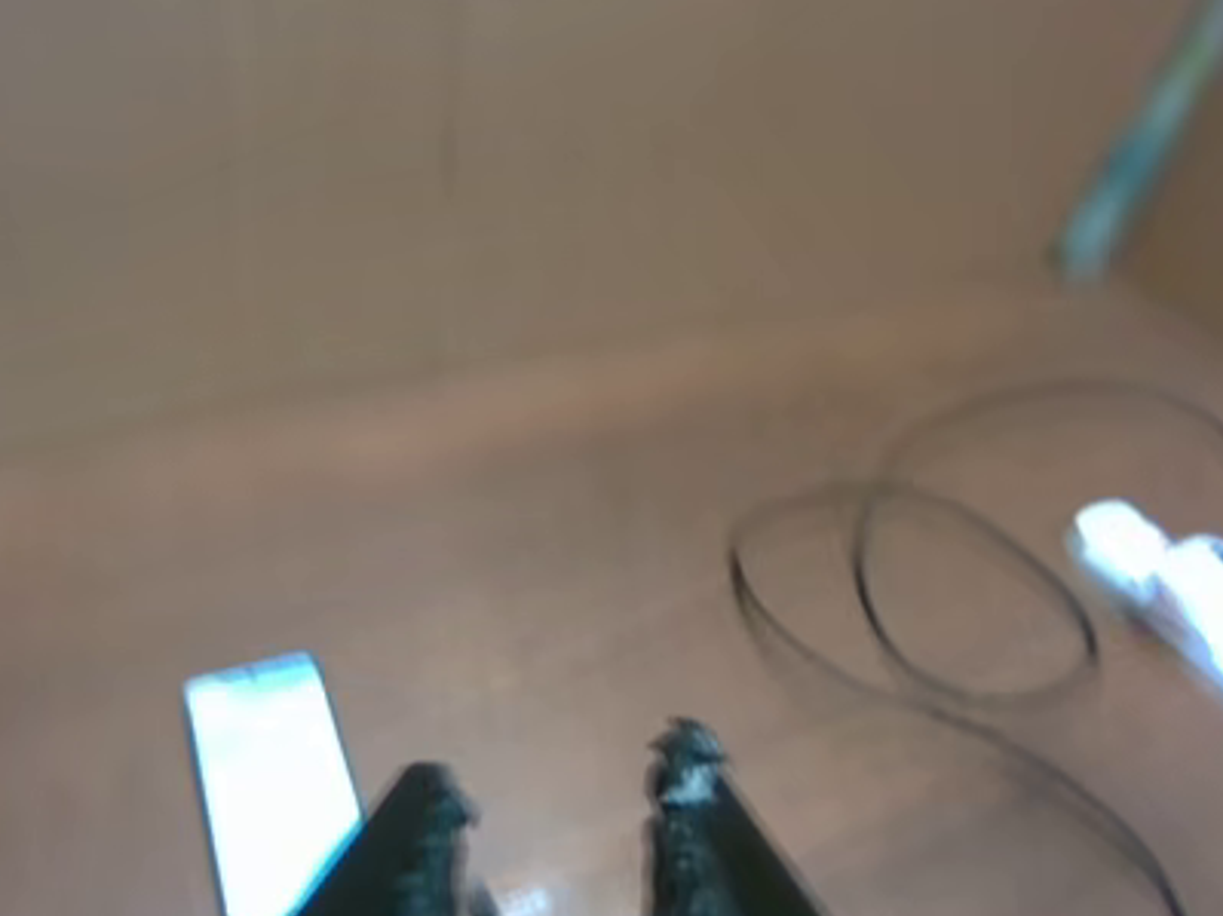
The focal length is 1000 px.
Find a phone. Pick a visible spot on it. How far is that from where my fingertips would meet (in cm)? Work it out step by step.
Where the fingertips would meet: at (513, 813), depth ≈ 9.5 cm
Phone: at (280, 791), depth ≈ 50.7 cm
Ahead = object depth - fingertip depth = 50.7 - 9.5 = 41.2 cm
Right of the fingertips ≈ -12.3 cm
Down from the fingertips ≈ 13.5 cm
Total distance = √(ahead² + right² + down²) = √(41.2² + (-12.3)² + 13.5²) = 45.1 cm
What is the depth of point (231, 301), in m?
0.654
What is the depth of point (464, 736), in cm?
55.2
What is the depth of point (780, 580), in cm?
66.5
